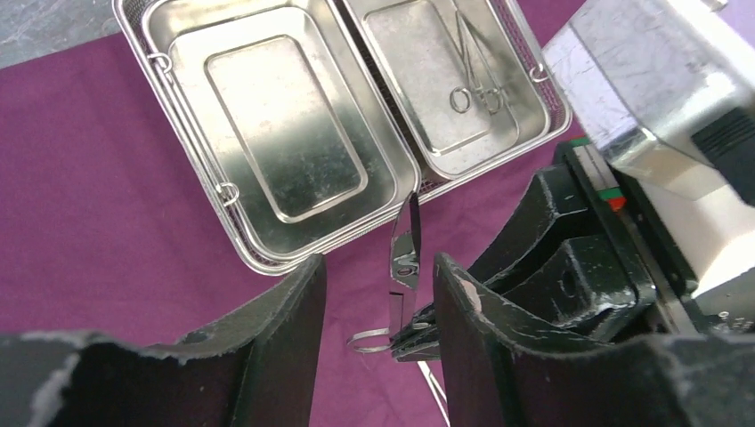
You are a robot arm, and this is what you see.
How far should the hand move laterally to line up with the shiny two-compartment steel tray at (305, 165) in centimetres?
Roughly 6.9 centimeters left.

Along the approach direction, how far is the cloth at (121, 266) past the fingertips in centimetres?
8.5 centimeters ahead.

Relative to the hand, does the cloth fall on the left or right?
Pretty sure it's left.

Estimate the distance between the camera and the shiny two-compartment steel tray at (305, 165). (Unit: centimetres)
36.0 centimeters or so.

